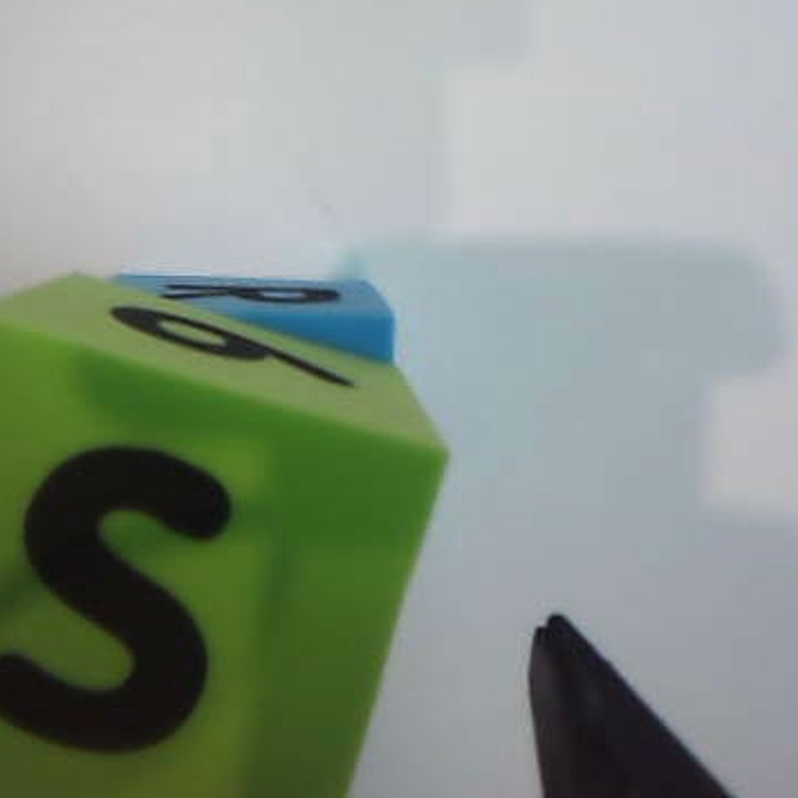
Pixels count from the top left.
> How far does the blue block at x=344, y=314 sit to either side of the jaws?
right: 1.5 centimeters
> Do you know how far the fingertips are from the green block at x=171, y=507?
~1.4 centimeters
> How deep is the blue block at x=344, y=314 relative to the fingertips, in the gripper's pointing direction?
~7.1 centimeters
